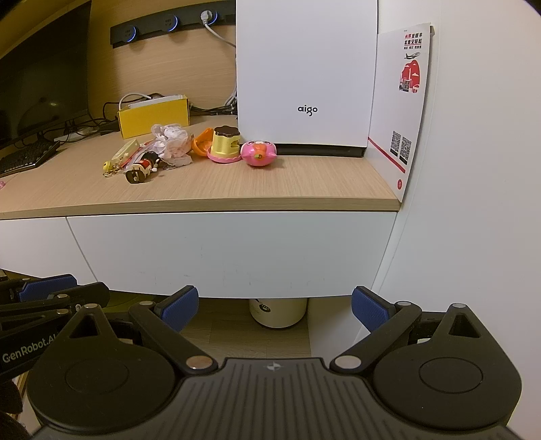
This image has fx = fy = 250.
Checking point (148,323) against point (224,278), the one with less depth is point (148,323).
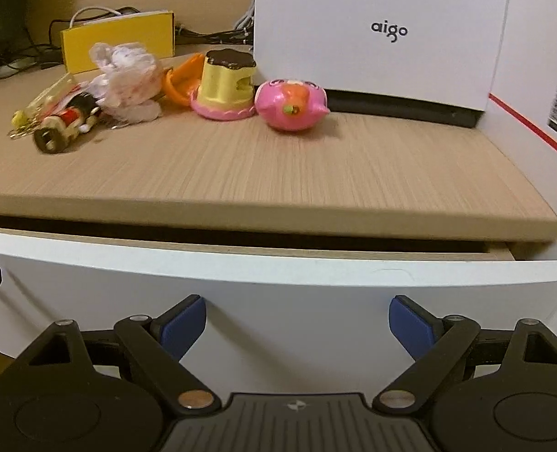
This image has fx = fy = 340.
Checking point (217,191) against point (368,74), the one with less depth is point (217,191).
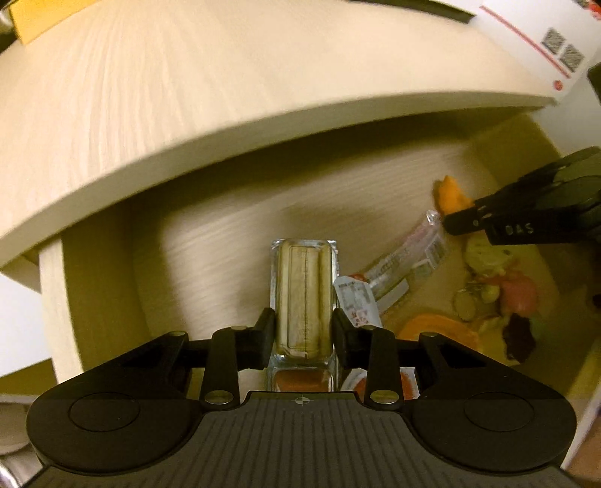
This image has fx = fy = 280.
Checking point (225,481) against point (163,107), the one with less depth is point (225,481).
